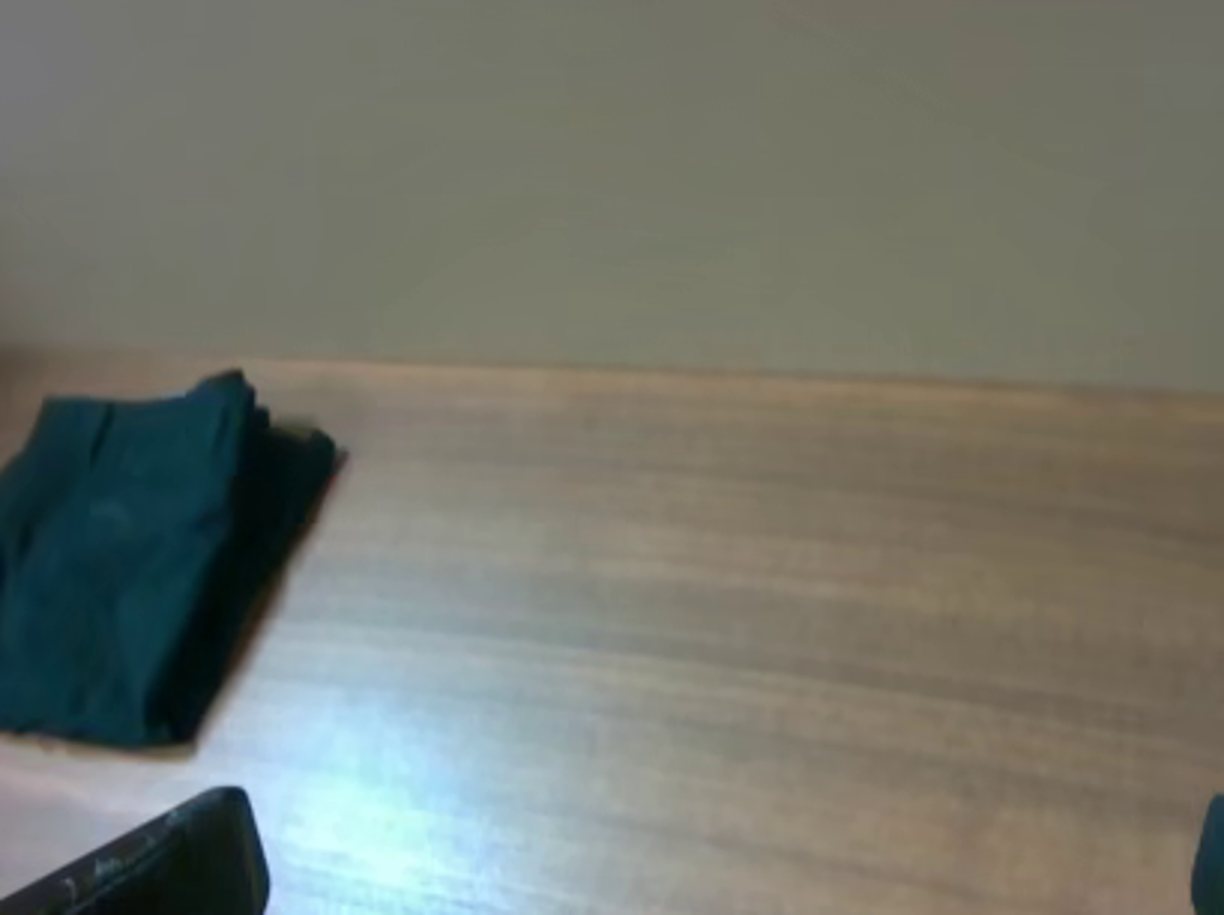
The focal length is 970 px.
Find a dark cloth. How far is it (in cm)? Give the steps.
Position in the image: (52, 626)
Edge pixels: (4, 727), (176, 398)
Apparent span = √((176 − 4)² + (727 − 398)²) = 371 px
Real span ≈ 24.4 cm
Depth = focal length × real span ÷ apparent span = 970 × 24.4 ÷ 371 = 63.8 cm
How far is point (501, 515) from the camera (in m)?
0.661
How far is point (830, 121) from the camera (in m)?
0.518
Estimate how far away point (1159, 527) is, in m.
0.565
